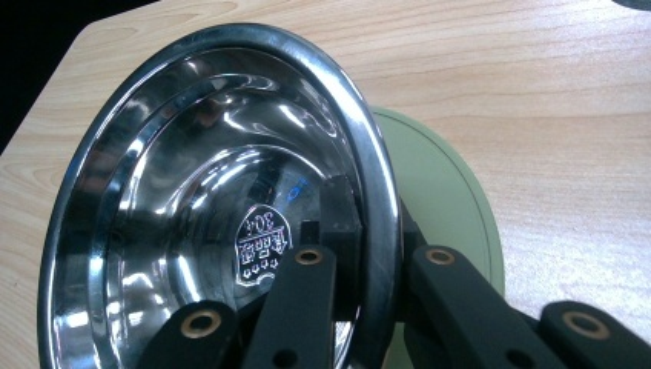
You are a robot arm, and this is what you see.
- camera to the steel bowl @ (191, 191) distance pls
A rough figure will do.
- 17cm
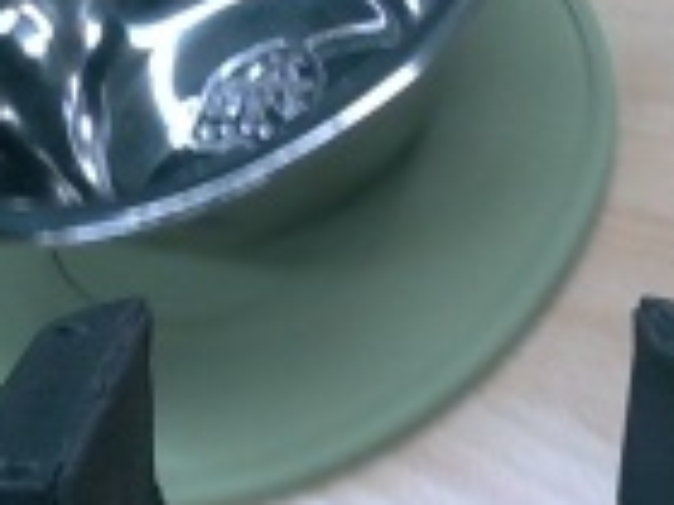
- camera to the round green mat @ (440, 300) distance pls
A rough figure will do.
- 19cm
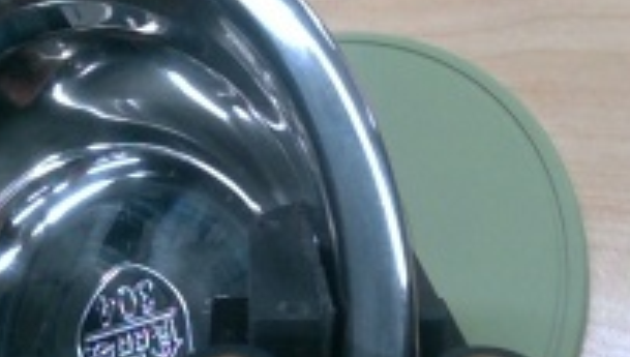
- camera to the flat pale green mat @ (479, 200) distance pls
A rough figure will do.
- 17cm
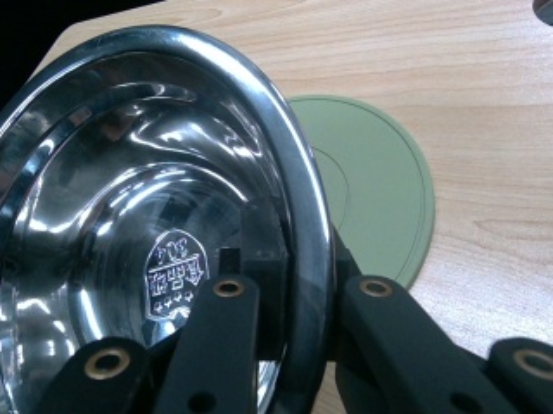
- camera to the spot at (406, 247) distance pls
A rough figure will do.
- 17cm
